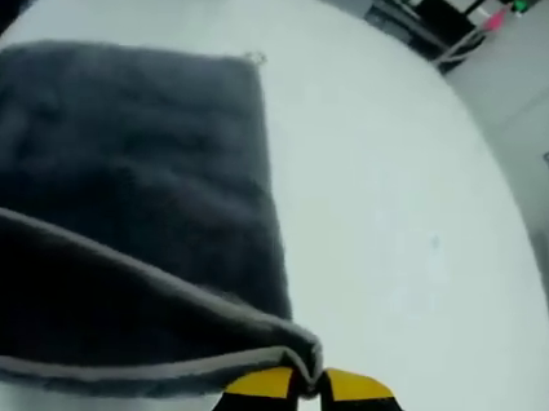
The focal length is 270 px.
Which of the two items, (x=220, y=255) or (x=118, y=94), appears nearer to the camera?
(x=220, y=255)

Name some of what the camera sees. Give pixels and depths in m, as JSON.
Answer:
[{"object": "white table", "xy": [388, 180], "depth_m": 0.295}, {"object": "dark grey towel", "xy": [116, 167], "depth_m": 0.162}, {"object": "white worktop", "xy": [388, 219], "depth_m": 0.262}]

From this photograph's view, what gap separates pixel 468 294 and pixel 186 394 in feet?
1.09

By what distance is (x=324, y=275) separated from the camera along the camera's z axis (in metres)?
0.20

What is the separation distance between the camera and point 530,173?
154.8 cm

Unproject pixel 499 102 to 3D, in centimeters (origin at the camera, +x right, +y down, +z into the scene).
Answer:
(190.4, -100.3, 168.5)

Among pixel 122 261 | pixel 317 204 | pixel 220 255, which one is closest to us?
pixel 122 261

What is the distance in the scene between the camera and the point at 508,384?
23.3 centimetres

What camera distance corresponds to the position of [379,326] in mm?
197

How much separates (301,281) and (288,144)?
0.421 feet

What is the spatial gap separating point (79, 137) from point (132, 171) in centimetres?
5.6

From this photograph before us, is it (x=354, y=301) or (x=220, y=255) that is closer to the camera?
(x=220, y=255)

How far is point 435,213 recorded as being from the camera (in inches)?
12.23

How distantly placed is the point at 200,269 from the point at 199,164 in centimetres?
7.5

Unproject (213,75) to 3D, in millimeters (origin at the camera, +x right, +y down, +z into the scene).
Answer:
(-60, -127, 241)

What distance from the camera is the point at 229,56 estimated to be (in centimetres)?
29.2

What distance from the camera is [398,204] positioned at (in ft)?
0.93

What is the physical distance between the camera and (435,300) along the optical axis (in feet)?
0.78
